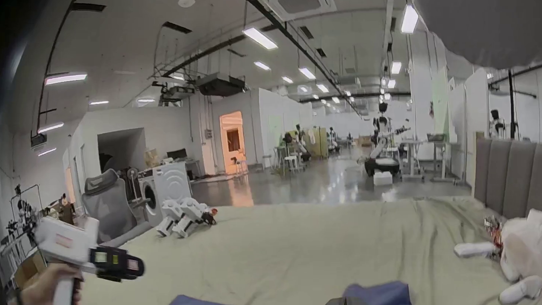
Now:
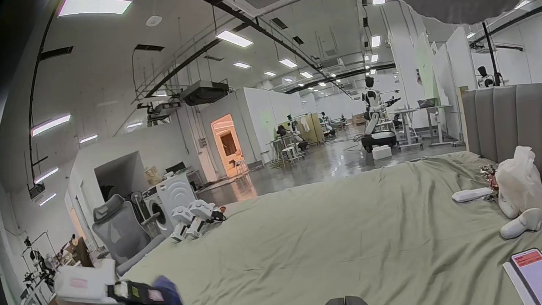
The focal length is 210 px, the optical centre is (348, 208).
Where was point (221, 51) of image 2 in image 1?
[245, 47]
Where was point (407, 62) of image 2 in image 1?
[423, 93]
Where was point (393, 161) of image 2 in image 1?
[393, 190]
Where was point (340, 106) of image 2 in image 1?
[349, 124]
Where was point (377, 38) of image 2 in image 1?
[398, 64]
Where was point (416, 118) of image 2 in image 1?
[422, 150]
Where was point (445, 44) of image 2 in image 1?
[464, 82]
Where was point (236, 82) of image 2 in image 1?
[252, 81]
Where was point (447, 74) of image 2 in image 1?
[461, 113]
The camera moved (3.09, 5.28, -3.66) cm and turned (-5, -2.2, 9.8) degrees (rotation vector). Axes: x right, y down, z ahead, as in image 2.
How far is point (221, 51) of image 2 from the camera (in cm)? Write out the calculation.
Match in image 1: (245, 47)
Lens distortion: too large to triangulate
Depth ≈ 499.3 cm
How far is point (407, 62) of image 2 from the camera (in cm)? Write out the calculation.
Match in image 1: (423, 93)
Lens distortion: too large to triangulate
Depth ≈ 475.0 cm
